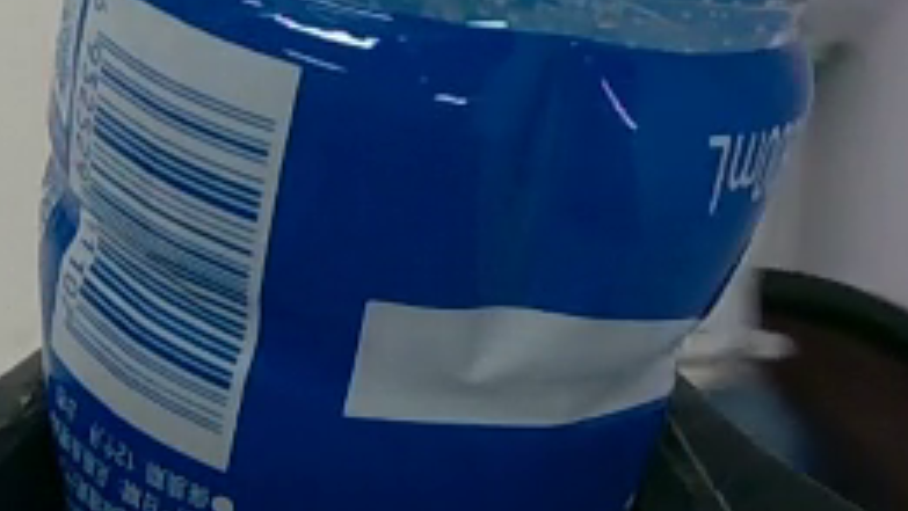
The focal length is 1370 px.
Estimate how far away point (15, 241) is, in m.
0.54
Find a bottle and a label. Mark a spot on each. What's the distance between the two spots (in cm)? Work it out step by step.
Bottle: at (325, 161), depth ~ 8.9 cm
Label: at (380, 265), depth ~ 9.2 cm
Offset in the image plane ~ 0.8 cm
Depth offset = 9.2 - 8.9 = 0.3 cm
Straight-line distance = sqrt(offset in the image plane**2 + depth offset**2) = sqrt(0.8**2 + 0.3**2) = 0.9 cm
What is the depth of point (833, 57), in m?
0.72
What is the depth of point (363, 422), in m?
0.10
